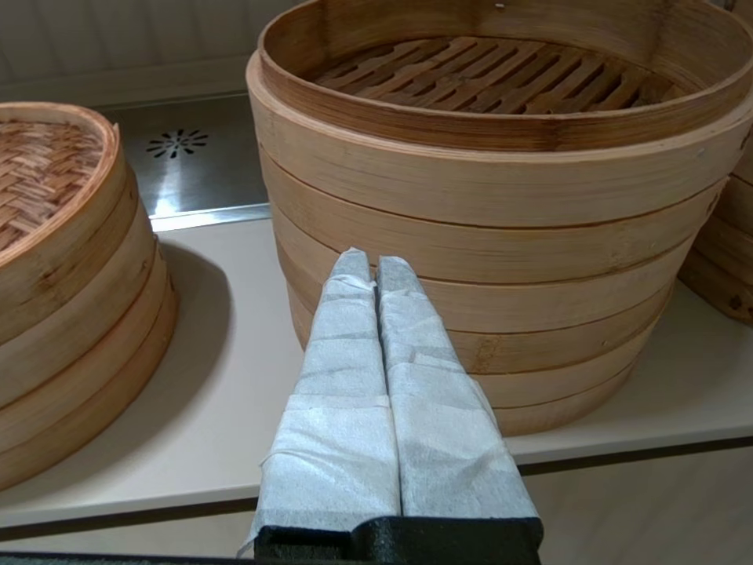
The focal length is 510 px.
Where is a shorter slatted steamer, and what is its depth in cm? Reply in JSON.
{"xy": [502, 140], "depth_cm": 19.8}
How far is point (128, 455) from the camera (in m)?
0.339
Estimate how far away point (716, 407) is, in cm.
32.5
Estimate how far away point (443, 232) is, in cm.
22.4
